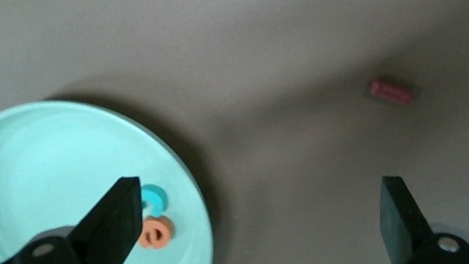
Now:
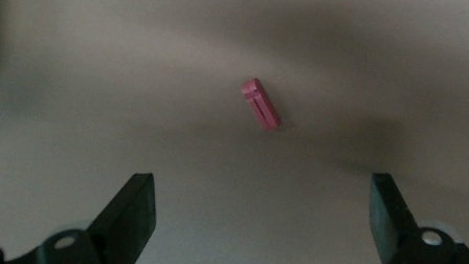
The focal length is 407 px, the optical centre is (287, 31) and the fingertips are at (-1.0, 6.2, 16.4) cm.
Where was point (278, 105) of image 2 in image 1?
[401, 83]
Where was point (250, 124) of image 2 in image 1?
[395, 108]
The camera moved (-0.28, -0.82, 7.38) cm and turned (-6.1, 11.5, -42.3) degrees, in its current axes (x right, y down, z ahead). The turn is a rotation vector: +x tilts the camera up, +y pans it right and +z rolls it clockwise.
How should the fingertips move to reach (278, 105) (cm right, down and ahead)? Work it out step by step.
Match in image 1: (401, 83)
Lens distortion: small
With the camera's turn undone = (401, 83) rotated by (6.1, -11.5, 42.3) degrees = (276, 75)
Disparity in y = 75 - 105 = -30 px
Pixels from centre = 75 - 31 = 44 px
Depth = (focal length * move down - pixels from centre * move ahead) / disparity = (407 * (-0.82) - 44 * 7.38) / (-30) = (-333.74 - 324.72) / (-30) = -658.46 / (-30) = 21.9 cm
Right of the camera = (x - centre x) * depth / focal length = (278 - 287) * 21.9 / 407 = -0.5 cm
Down from the camera = (y - centre y) * depth / focal length = (105 - 31) * 21.9 / 407 = 4.0 cm
Offset = (right, down, depth) - fingertips = (-0.5, 4.0, 21.9) - (-1.0, 6.2, 16.4) = (0.5, -2.2, 5.5) cm
Between the fingers? no
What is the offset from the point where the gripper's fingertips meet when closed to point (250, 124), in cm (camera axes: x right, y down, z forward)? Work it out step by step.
Match in image 1: (395, 108)
Lens distortion: small
With the camera's turn undone = (395, 108) rotated by (6.1, -11.5, 42.3) degrees = (255, 89)
Disparity in y = 89 - 124 = -35 px
Pixels from centre = 89 - 31 = 58 px
Depth = (focal length * move down - pixels from centre * move ahead) / disparity = (407 * (-0.82) - 58 * 7.38) / (-35) = (-333.74 - 428.04) / (-35) = -761.78 / (-35) = 21.8 cm
Right of the camera = (x - centre x) * depth / focal length = (250 - 287) * 21.8 / 407 = -2.0 cm
Down from the camera = (y - centre y) * depth / focal length = (124 - 31) * 21.8 / 407 = 5.0 cm
Offset = (right, down, depth) - fingertips = (-2.0, 5.0, 21.8) - (-1.0, 6.2, 16.4) = (-1.0, -1.2, 5.4) cm
Between the fingers? no
